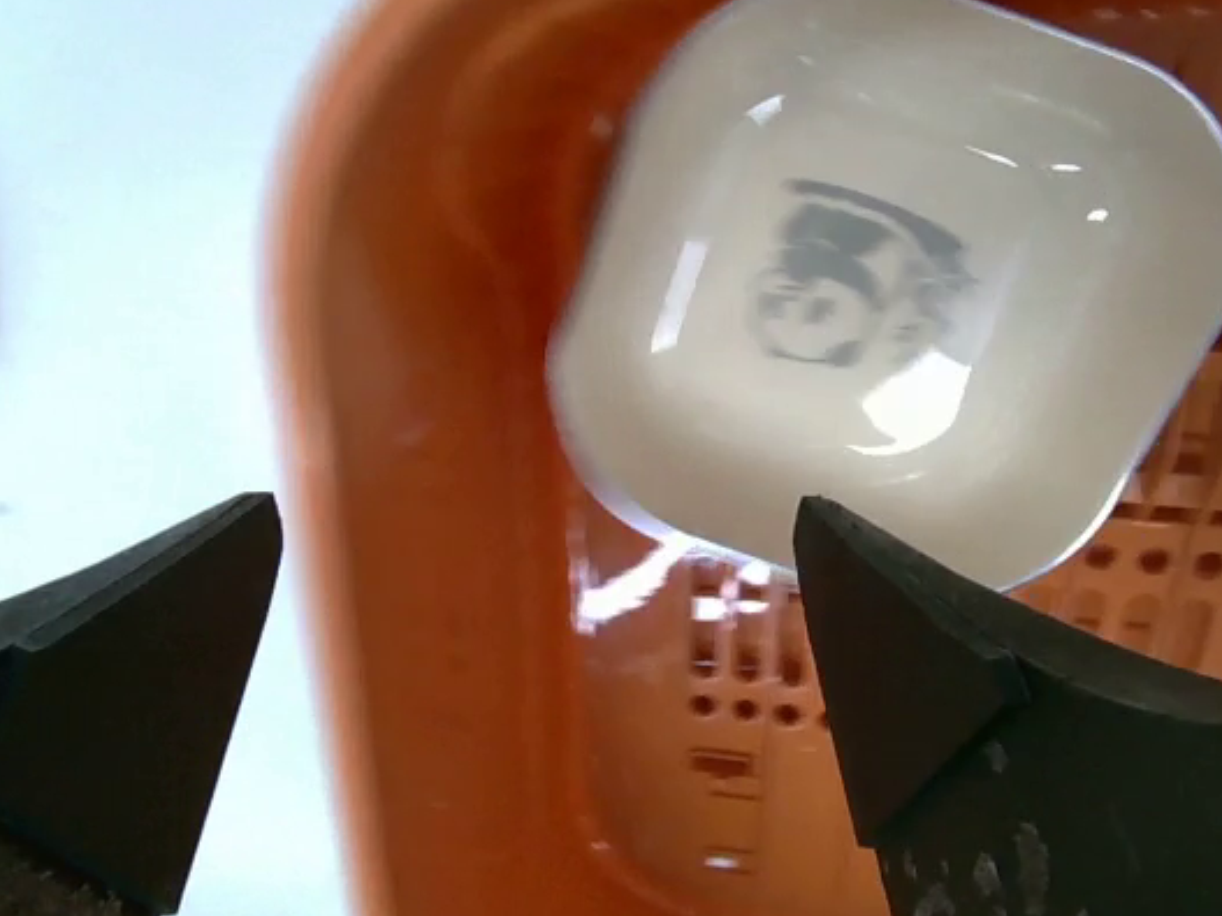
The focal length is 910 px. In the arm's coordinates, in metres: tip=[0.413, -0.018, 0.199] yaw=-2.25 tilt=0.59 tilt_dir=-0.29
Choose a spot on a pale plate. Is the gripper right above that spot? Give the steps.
Pale plate: pixel (921, 256)
Where the gripper would land: (641, 354)
Error right in the picture ≈ 0.070 m
Error up in the picture ≈ 0.025 m
Picture right, in the arm's axes = (cos(yaw), sin(yaw)) = (cos(-2.25), sin(-2.25)) = (-0.628, -0.778)
Picture up, in the arm's axes = (-sin(yaw), cos(yaw)) = (0.778, -0.628)
Move = error right * picture right + error up * picture up = 0.070 * (-0.628, -0.778) + 0.025 * (0.778, -0.628) = (-0.025, -0.070) m
Target = tip + move = (0.413, -0.018) + (-0.025, -0.070) = (0.388, -0.088) m
Distance to move = sqrt((-0.025)^2 + (-0.070)^2) = 0.074 m
Lined up (within 0.02 m)? 0.074 >= 0.02, so no
